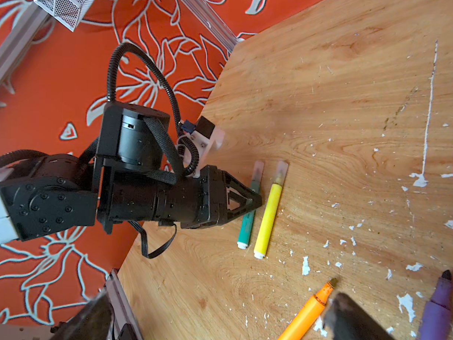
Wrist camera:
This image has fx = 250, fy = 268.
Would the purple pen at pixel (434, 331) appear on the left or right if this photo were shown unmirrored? Right.
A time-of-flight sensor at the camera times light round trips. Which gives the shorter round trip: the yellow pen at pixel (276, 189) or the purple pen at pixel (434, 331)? The purple pen.
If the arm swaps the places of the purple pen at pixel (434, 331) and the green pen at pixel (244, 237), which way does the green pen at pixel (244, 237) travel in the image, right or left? Right.
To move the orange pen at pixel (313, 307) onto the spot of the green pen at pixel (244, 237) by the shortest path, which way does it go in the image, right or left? Left.
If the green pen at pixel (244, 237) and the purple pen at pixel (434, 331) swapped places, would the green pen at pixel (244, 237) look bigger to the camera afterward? Yes.
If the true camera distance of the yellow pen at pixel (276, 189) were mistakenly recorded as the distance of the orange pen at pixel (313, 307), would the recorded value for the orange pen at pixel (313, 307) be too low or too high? Too high.
